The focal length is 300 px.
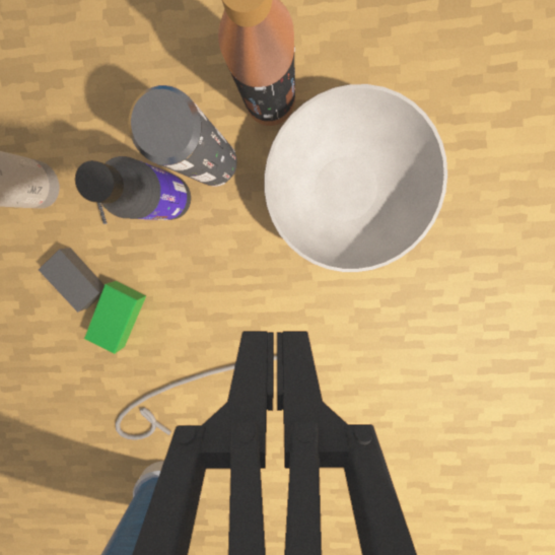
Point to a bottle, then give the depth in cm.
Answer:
(133,189), 24.5 cm

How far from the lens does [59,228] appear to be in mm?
368

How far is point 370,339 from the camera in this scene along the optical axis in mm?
366

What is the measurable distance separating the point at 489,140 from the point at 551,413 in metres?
0.336

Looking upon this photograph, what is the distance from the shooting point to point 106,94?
33.7 cm

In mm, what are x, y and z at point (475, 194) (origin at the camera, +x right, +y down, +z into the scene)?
(218, -91, 329)

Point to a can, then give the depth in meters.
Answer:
(180, 136), 0.211 meters

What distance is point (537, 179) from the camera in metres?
0.322

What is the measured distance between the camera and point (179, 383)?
38.8 centimetres

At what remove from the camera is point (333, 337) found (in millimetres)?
369

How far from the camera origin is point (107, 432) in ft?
1.363

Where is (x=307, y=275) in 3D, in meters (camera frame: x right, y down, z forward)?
(0.037, -0.002, 0.357)

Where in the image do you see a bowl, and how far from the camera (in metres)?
(355, 178), 0.330 metres

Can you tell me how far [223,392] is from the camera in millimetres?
392

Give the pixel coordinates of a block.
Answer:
(115,317)

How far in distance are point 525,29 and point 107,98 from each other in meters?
0.443

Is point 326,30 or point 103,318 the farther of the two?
point 103,318

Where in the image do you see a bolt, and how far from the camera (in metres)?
[101, 213], 0.353 metres

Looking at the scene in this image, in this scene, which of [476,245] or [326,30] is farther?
[476,245]

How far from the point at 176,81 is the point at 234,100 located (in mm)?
68

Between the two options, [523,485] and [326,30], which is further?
[523,485]

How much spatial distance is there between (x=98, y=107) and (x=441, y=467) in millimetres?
608
